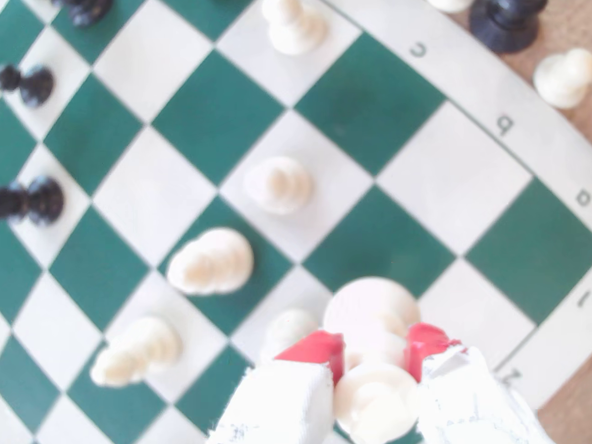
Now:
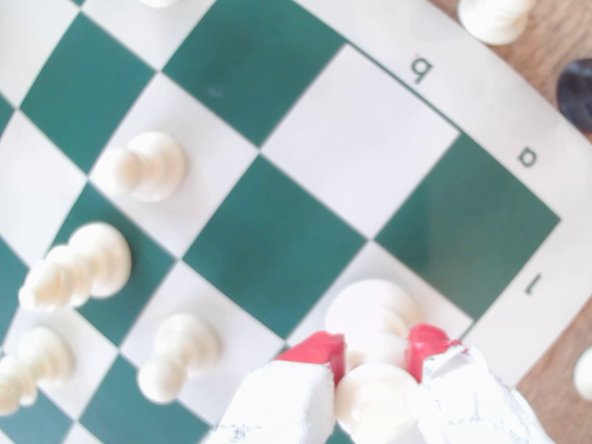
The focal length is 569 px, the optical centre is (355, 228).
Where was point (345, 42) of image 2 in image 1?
[446, 99]
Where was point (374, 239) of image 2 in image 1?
[463, 256]
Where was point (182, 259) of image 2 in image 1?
[301, 263]
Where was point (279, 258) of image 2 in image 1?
[384, 269]
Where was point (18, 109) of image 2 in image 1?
[148, 125]
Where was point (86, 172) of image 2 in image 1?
[217, 185]
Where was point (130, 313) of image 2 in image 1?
[243, 308]
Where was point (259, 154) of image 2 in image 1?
[374, 183]
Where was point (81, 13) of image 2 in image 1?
[215, 49]
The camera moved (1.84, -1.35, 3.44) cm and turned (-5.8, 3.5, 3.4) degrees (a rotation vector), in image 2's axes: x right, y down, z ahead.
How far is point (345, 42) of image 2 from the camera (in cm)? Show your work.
Match in image 1: (446, 99)
Lens distortion: too large to triangulate
Estimated depth ≈ 13.9 cm
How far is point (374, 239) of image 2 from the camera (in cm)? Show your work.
Match in image 1: (463, 256)
Lens distortion: small
With the camera's turn undone = (463, 256) rotated by (5.8, -3.5, -3.4) degrees = (427, 193)
Disparity in x = 427 − 374 = 53 px
Pixels from centre = 427 − 355 = 72 px
Depth = (focal length × move right − pixels from centre × move ahead) / disparity = (569 × 1.84 − 72 × 3.44) / 53 = (1046.96 − 247.68) / 53 = 799.28 / 53 = 15.1 cm
